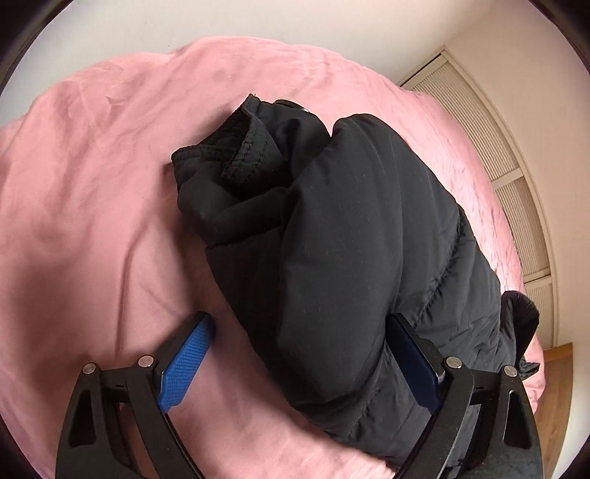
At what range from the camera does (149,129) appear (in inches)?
3.45

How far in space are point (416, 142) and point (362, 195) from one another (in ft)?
1.045

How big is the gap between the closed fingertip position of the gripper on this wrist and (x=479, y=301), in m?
0.143

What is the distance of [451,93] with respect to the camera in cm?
81.1

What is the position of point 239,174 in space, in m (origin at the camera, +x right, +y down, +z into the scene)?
(-0.026, -0.033, 0.093)

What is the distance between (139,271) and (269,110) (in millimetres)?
105

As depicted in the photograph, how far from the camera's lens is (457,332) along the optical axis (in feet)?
0.410

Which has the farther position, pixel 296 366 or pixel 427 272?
pixel 427 272

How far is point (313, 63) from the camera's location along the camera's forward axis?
0.562 ft

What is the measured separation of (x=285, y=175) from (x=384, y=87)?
0.386 m

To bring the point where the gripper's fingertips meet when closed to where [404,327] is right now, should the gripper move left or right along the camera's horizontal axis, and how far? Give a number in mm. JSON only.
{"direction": "right", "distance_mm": 45}

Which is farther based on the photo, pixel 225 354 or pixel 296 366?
pixel 225 354

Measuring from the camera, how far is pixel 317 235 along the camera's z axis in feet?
0.224

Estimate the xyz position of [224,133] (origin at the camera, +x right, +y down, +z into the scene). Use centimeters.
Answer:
(-4.0, -6.2, 10.5)

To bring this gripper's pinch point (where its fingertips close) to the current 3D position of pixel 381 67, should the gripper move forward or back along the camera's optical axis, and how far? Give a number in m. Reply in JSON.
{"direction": "forward", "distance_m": 0.602}

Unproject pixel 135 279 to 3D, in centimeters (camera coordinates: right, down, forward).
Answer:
(-7.5, 1.3, 8.4)

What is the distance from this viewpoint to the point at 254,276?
0.277ft

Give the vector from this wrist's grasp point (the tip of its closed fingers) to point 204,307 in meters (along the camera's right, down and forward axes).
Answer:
(-0.044, -0.008, -0.033)

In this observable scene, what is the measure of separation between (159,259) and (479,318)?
0.222 metres

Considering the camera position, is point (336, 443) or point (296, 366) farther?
point (336, 443)

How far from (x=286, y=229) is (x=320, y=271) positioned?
0.017 m

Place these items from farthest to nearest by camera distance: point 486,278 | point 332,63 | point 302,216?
1. point 332,63
2. point 486,278
3. point 302,216

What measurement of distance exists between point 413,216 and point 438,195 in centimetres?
3.7

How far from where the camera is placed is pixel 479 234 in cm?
40.2

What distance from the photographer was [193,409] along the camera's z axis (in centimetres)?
7.9

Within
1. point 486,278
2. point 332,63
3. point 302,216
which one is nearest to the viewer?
point 302,216

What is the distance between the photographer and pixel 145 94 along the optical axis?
0.271 feet
